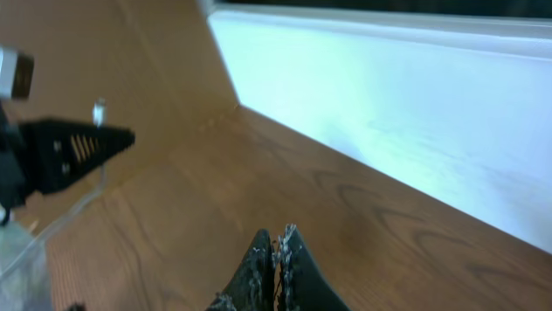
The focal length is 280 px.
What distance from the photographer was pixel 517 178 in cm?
47.2

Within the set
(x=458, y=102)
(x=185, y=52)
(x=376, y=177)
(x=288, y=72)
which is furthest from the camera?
(x=185, y=52)

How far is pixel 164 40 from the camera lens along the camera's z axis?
90.2 centimetres

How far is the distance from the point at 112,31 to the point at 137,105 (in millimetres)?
226

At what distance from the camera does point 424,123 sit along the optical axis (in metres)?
0.542

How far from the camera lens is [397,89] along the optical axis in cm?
54.0

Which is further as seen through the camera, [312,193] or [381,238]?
[312,193]

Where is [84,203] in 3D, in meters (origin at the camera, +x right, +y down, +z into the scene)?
(-0.637, 0.158, 0.928)

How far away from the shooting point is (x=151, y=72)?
91.1 cm

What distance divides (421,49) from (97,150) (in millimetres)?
480

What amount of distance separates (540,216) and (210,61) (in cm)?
98.5

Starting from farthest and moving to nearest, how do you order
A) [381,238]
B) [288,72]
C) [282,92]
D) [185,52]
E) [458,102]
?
1. [185,52]
2. [282,92]
3. [288,72]
4. [381,238]
5. [458,102]

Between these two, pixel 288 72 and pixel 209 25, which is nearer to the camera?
pixel 288 72

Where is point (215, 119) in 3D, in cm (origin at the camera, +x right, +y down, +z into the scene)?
(-24.2, -14.5, 112.7)

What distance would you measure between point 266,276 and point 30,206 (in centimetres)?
106.7

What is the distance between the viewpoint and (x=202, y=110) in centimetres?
107.6

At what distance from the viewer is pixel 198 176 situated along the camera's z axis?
92.0 centimetres

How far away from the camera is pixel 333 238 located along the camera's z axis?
2.079 feet

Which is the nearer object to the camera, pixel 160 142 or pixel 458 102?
pixel 458 102

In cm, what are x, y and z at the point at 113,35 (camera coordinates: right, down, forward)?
(-47.2, -34.8, 80.6)

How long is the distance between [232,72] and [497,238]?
0.897m

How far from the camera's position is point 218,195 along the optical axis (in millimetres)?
831

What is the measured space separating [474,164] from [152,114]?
917mm
